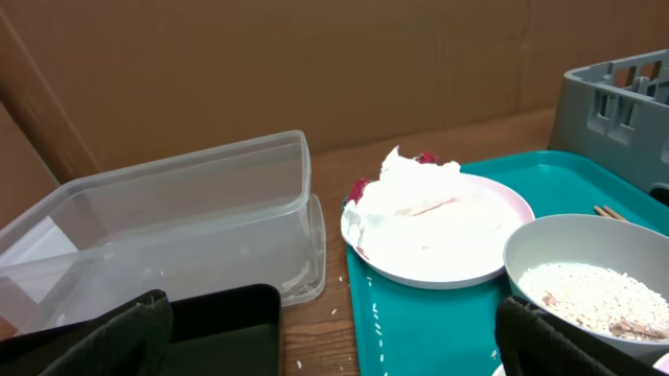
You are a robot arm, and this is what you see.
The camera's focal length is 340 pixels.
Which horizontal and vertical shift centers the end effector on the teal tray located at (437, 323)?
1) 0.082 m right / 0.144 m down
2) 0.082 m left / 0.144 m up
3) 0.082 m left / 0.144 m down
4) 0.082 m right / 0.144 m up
1
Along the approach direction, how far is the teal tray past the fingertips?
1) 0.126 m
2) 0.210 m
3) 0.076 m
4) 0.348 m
1
